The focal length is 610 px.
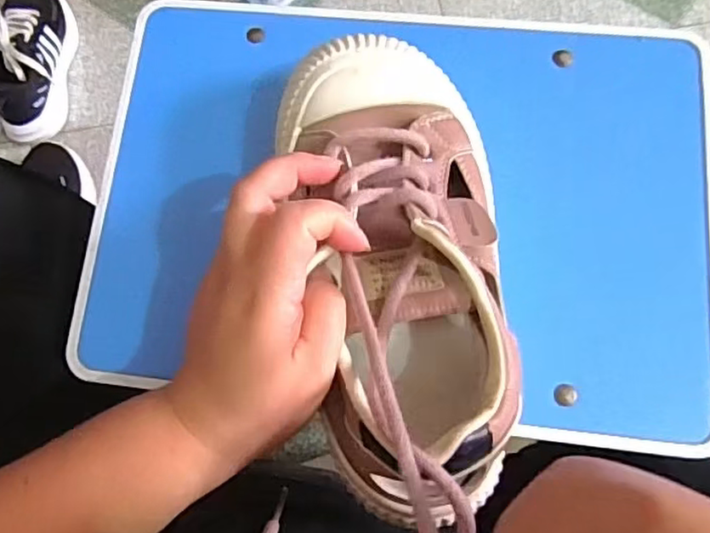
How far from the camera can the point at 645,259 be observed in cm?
35.1

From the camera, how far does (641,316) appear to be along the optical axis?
0.347 m

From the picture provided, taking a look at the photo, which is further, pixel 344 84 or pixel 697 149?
pixel 697 149

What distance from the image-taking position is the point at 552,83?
0.371m

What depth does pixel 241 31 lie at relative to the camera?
0.374m

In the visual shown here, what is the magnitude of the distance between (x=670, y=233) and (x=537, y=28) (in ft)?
0.471

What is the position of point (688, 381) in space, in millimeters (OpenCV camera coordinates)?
(167, 58, 331)

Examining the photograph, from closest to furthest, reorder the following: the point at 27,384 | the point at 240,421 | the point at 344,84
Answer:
1. the point at 240,421
2. the point at 344,84
3. the point at 27,384

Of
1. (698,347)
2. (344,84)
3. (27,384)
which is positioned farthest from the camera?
(27,384)

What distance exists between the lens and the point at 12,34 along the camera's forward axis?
0.764 metres

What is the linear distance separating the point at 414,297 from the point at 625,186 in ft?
0.504

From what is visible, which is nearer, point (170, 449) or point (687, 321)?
point (170, 449)

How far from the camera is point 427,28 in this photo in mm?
376

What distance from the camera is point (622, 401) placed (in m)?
0.337

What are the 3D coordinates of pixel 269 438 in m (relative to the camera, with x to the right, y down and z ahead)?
(-0.036, 0.071, 0.253)

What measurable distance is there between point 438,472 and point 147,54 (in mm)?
297

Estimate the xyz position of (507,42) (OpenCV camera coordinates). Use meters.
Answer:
(0.090, -0.135, 0.377)

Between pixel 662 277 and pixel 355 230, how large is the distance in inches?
7.43

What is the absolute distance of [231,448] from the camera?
0.826 feet

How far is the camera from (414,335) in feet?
0.981

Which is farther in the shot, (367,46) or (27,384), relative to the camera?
(27,384)

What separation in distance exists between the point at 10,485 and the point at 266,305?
130 millimetres

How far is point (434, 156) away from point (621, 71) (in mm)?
147
